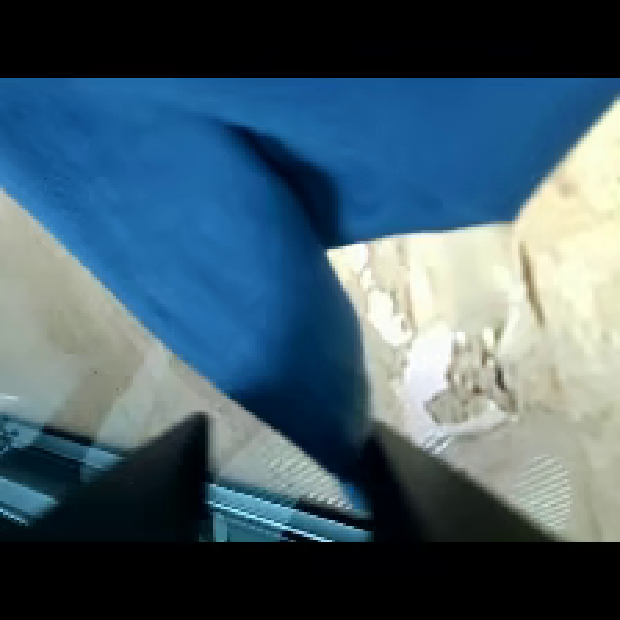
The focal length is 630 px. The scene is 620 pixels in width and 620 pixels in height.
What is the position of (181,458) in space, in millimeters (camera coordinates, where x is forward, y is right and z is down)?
(134, -19, 24)

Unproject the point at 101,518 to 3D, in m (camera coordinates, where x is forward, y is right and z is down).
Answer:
(0.106, -0.028, 0.029)

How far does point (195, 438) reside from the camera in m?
0.146

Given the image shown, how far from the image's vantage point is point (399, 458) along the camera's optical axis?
0.134m

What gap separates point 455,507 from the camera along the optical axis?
111mm

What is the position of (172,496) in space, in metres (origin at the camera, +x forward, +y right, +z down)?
(0.127, -0.019, 0.031)

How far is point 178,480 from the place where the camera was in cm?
13.1

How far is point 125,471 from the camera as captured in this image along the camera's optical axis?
0.126 metres

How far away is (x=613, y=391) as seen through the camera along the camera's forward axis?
0.452 ft

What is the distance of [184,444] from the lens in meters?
0.140

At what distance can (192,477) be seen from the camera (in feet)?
0.467

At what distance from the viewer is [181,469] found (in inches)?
5.20
